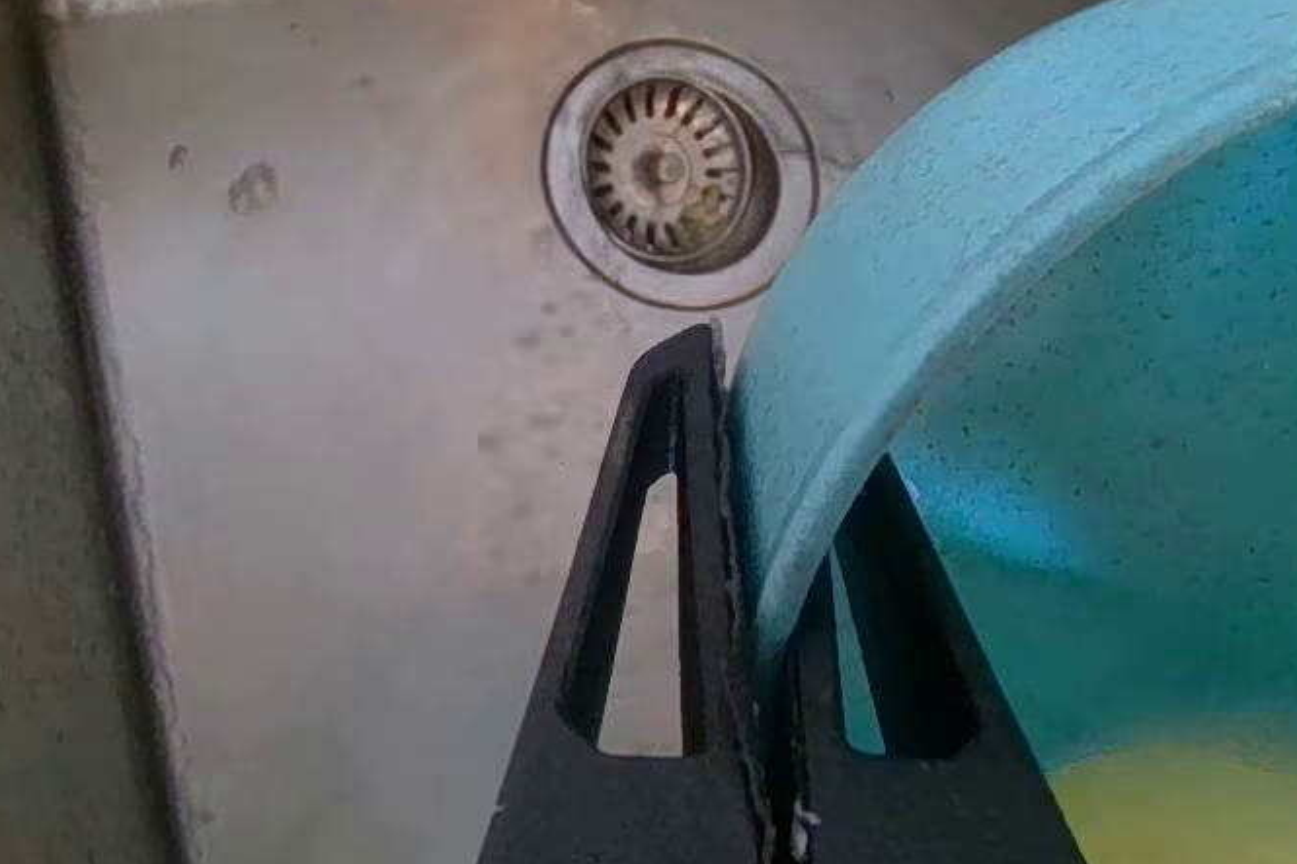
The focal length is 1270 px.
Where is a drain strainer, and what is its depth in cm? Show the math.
Pixel: (675, 149)
Endpoints: (606, 277), (748, 67)
Span in pixels = sqrt((748 - 606)^2 + (277 - 67)^2) = 254 px
Actual span ≈ 10.3 cm
Distance from the camera = focal length * actual span / span in pixels = 1270 * 10.3 / 254 = 51.5 cm
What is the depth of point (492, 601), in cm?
45.8
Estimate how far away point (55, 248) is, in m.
0.416
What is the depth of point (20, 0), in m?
0.407
